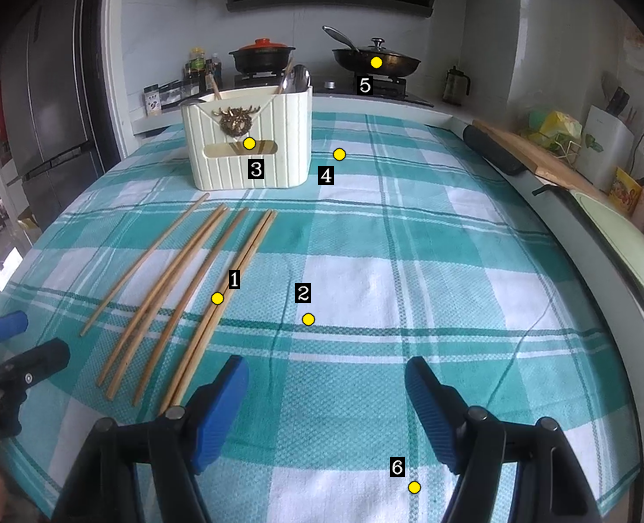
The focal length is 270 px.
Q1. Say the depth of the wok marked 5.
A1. I'd estimate 0.700m.

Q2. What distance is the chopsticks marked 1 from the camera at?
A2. Maybe 0.200m.

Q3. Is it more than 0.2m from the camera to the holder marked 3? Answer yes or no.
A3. Yes.

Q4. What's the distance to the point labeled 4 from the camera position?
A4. Estimated at 0.439m.

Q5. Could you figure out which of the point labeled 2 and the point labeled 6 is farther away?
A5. My answer is the point labeled 2.

